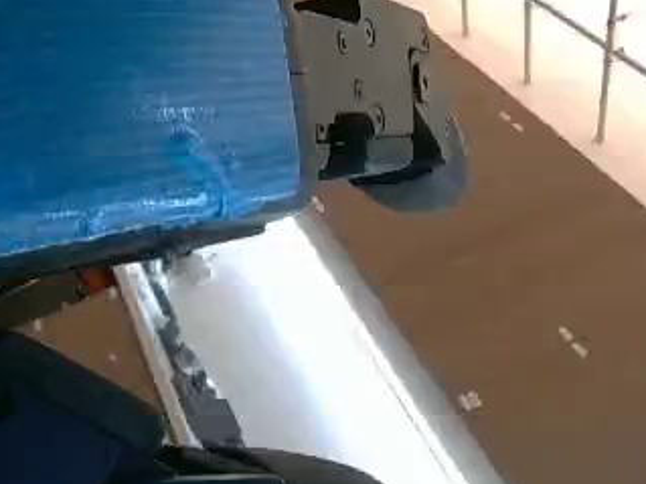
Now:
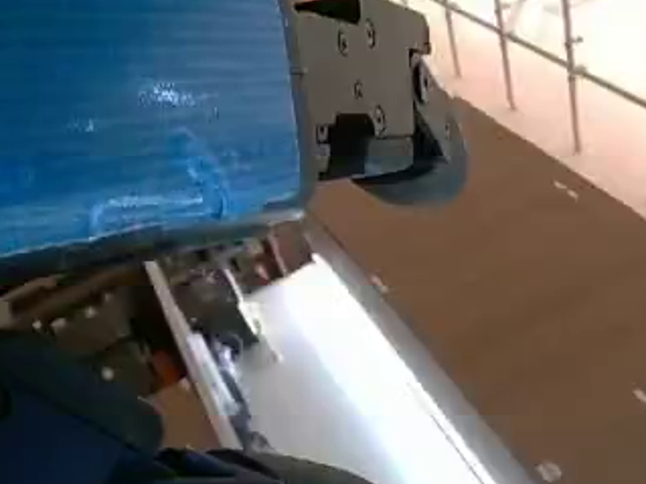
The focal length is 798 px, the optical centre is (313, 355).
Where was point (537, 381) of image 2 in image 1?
[466, 312]
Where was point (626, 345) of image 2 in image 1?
[555, 282]
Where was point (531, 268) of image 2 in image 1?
[470, 198]
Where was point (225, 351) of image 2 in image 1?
[157, 262]
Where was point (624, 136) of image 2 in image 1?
[574, 72]
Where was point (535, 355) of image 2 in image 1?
[466, 286]
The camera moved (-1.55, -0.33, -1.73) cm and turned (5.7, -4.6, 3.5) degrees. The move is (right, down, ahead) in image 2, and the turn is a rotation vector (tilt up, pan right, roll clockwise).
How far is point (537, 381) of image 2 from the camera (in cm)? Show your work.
Same point in image 1: (466, 312)
Lens distortion: small
Corrected for the turn = (466, 312) rotated by (-5.7, 4.6, -3.5) degrees = (533, 380)
Shift in x = 533 - 537 = -4 px, too small to triangulate
Estimated depth ≈ 207.1 cm
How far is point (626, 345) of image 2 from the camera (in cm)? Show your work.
Same point in image 1: (555, 282)
Lens distortion: small
Corrected for the turn = (555, 282) rotated by (-5.7, 4.6, -3.5) degrees = (623, 344)
Shift in x = 623 - 626 = -3 px, too small to triangulate
Estimated depth ≈ 206.8 cm
